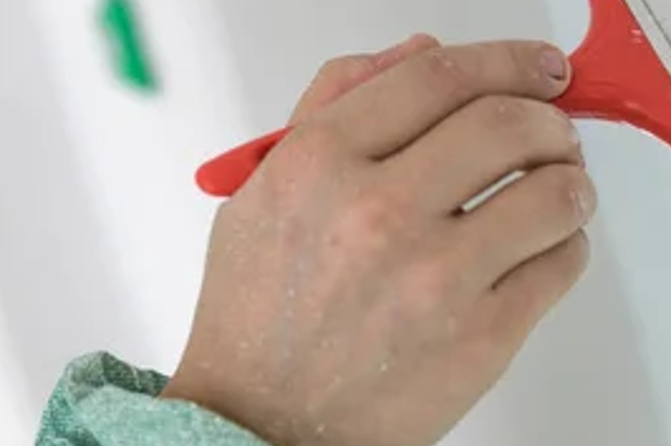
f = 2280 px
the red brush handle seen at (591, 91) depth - 690 mm
